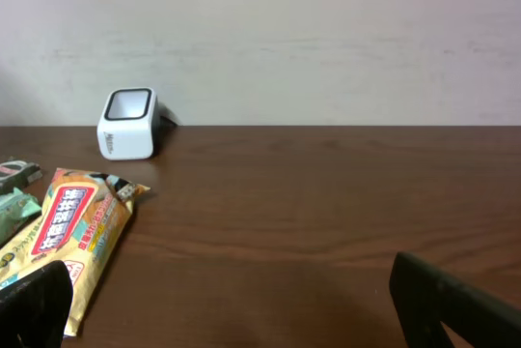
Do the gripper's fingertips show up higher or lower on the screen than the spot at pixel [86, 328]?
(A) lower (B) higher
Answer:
(B) higher
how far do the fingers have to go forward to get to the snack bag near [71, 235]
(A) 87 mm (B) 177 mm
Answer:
(B) 177 mm
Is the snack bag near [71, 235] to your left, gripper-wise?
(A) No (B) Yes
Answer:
(B) Yes
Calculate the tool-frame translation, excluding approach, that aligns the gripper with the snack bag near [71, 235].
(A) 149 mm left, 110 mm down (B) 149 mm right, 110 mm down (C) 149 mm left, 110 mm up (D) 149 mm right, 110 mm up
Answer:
(A) 149 mm left, 110 mm down
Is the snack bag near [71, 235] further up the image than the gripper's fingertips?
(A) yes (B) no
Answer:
(A) yes
